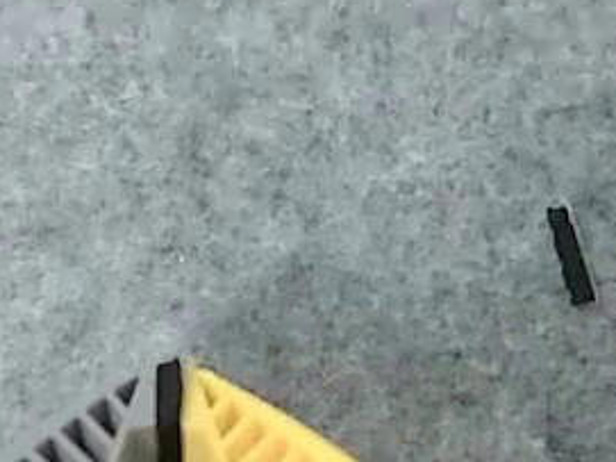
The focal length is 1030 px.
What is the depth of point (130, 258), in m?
0.136
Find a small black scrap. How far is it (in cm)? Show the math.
Position in the image: (569, 256)
Endpoints: (556, 202), (585, 303)
Size in the image = √((585 - 556)² + (303 - 202)²) = 105 px
Real size ≈ 1.3 cm
Depth = focal length × real size / size in the image = 1030 × 1.3 / 105 = 12.8 cm
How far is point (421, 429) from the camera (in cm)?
13.1
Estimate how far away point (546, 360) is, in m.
0.131
